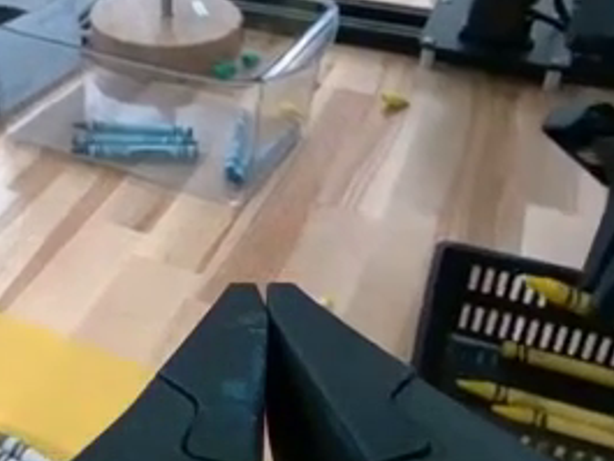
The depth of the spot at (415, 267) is 48.0cm.
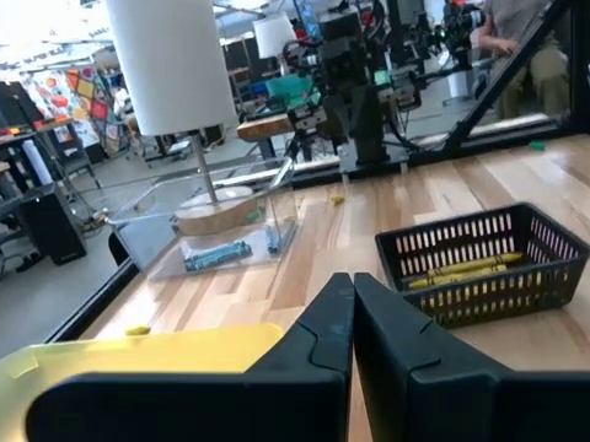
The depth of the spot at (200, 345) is 32.2cm.
